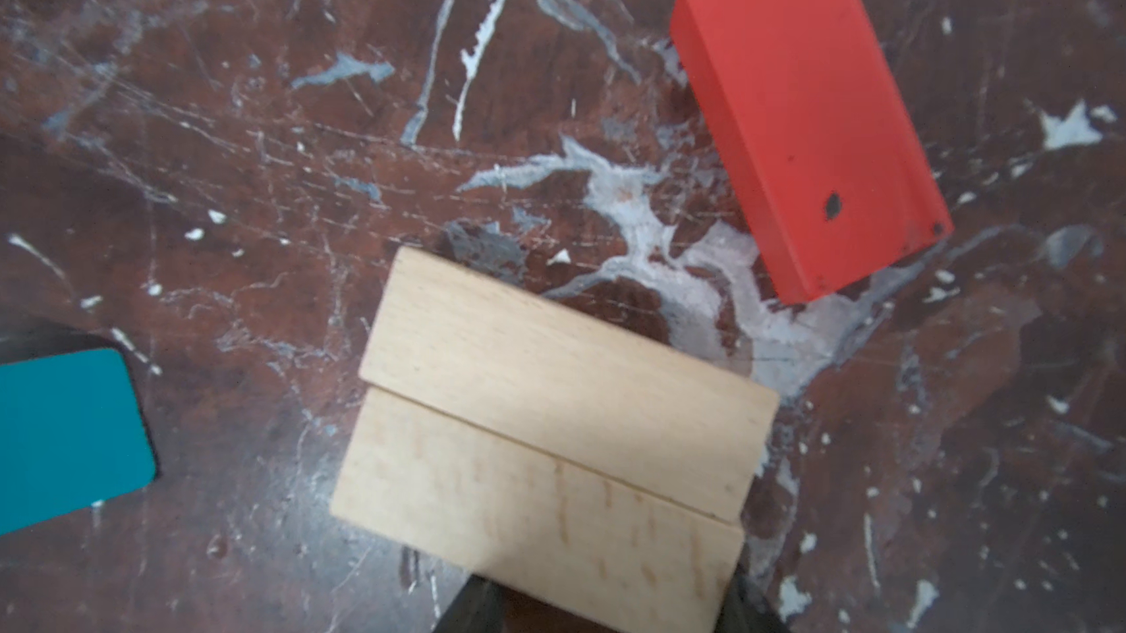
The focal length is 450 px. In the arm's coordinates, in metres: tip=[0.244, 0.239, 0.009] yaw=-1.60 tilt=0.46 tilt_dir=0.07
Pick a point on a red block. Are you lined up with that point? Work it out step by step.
Red block: pixel (807, 108)
Where the gripper would land: (598, 576)
Offset right in the picture ~ 0.038 m
Offset up in the picture ~ 0.087 m
Picture right, in the arm's axes = (cos(yaw), sin(yaw)) = (cos(-1.60), sin(-1.60)) = (-0.029, -1.000)
Picture up, in the arm's axes = (-sin(yaw), cos(yaw)) = (1.000, -0.029)
Move = offset right * picture right + offset up * picture up = 0.038 * (-0.029, -1.000) + 0.087 * (1.000, -0.029) = (0.086, -0.041) m
Goal = tip + move = (0.244, 0.239) + (0.086, -0.041) = (0.330, 0.198) m
Distance to move = sqrt(0.086**2 + (-0.041)**2) = 0.095 m
Lined up (within 0.02 m)? 0.095 >= 0.02, so no
